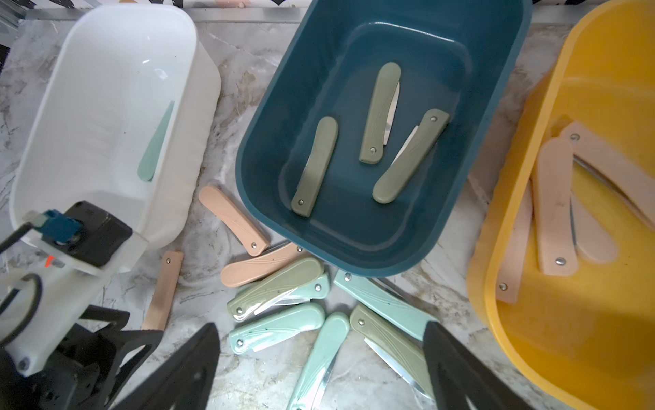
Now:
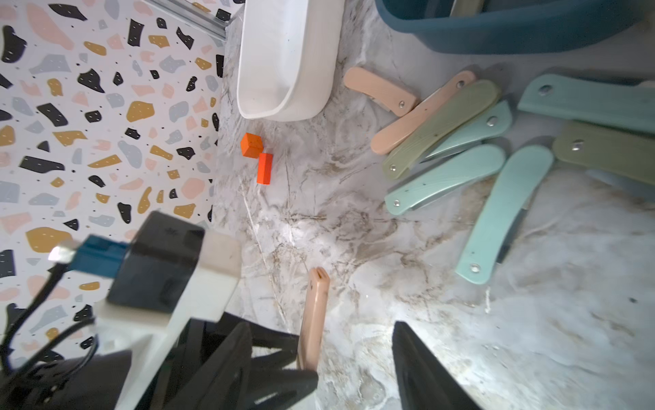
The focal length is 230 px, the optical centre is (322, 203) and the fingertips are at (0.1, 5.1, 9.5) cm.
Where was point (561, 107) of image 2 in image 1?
[354, 292]
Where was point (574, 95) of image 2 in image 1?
[361, 287]
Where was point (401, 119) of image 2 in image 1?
[252, 260]
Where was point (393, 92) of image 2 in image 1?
[247, 230]
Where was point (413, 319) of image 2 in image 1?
out of view
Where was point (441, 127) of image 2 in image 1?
[283, 287]
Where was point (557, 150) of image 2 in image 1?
[351, 323]
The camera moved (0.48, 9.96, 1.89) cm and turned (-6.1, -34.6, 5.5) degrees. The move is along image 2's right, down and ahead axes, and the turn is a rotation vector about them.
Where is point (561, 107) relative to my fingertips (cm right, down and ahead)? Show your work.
Match in image 1: (354, 292)
Lens distortion: small, but non-square pixels can throw off triangulation
Depth ≈ 13.8 cm
Right of the camera ≈ 14.4 cm
Down from the camera ≈ -5.4 cm
From the fingertips = (right, down, depth) - fingertips = (14.4, -5.4, 13.8) - (0.1, 5.1, 9.5) = (14.3, -10.5, 4.3) cm
If I closed now, would that point be between the fingertips? no
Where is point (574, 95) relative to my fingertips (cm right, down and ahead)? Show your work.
Match in image 1: (361, 287)
Lens distortion: small, but non-square pixels can throw off triangulation
Depth ≈ 13.5 cm
Right of the camera ≈ 14.8 cm
Down from the camera ≈ -5.9 cm
From the fingertips = (right, down, depth) - fingertips = (14.8, -5.9, 13.5) - (0.1, 5.1, 9.5) = (14.7, -11.0, 4.0) cm
If I closed now, would that point be between the fingertips? no
